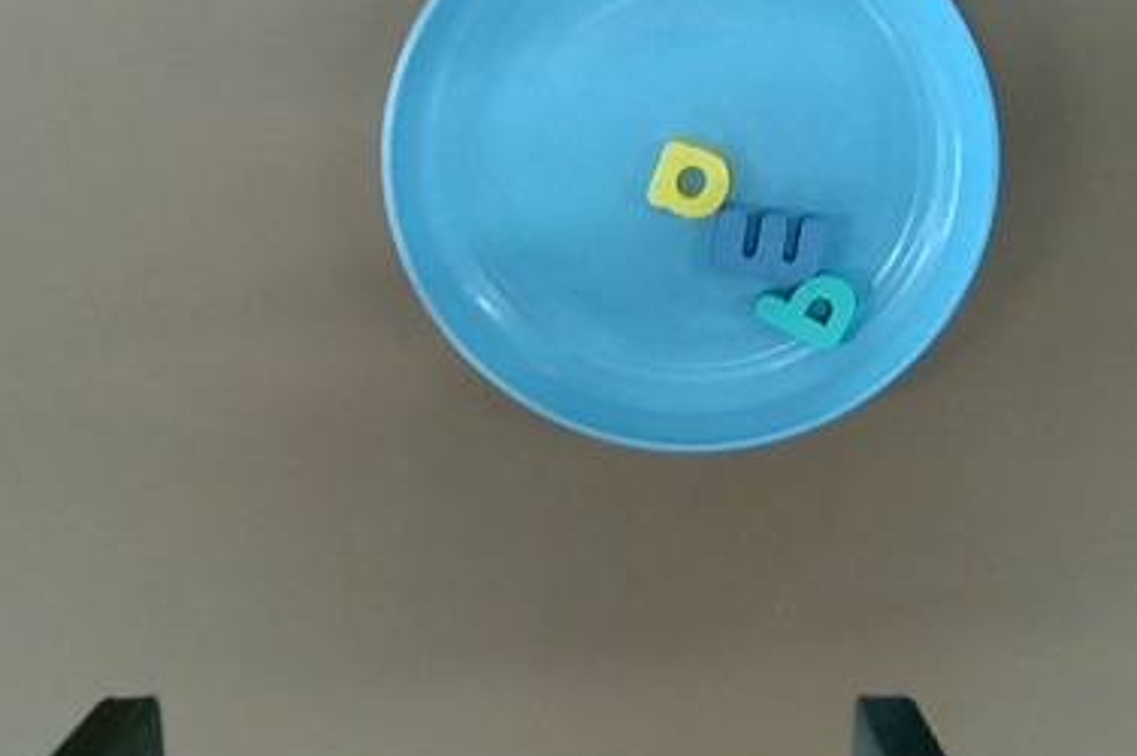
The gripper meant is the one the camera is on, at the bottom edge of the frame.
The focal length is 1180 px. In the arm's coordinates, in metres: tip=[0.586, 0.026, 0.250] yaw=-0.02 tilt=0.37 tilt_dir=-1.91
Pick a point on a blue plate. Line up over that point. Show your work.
Blue plate: at (715, 7)
Going straight down, the gripper lands at: (643, 145)
Gap right in the image: about 0.023 m
Gap up in the image: about 0.046 m
Image right, in the arm's axes = (cos(yaw), sin(yaw)) = (cos(-0.02), sin(-0.02)) = (1.000, -0.020)
Image up, in the arm's axes = (-sin(yaw), cos(yaw)) = (0.020, 1.000)
Move = gap right * image right + gap up * image up = 0.023 * (1.000, -0.020) + 0.046 * (0.020, 1.000) = (0.024, 0.046) m
Goal = tip + move = (0.586, 0.026) + (0.024, 0.046) = (0.610, 0.072) m
Length of the move = sqrt(0.024^2 + 0.046^2) = 0.052 m
Lined up to begin with (within 0.02 m)? 0.052 >= 0.02, so no
